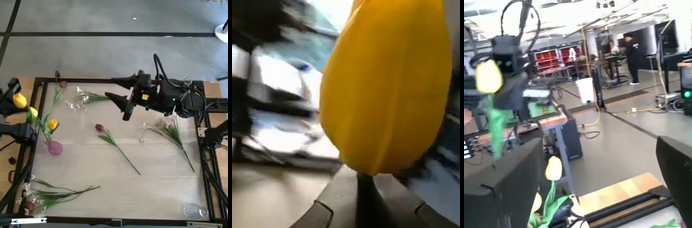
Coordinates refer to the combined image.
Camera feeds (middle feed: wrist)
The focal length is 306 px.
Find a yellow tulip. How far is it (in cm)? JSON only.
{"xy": [388, 81], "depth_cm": 8.2}
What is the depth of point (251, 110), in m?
0.863
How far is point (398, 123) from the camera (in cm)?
8.5
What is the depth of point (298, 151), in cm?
101.0
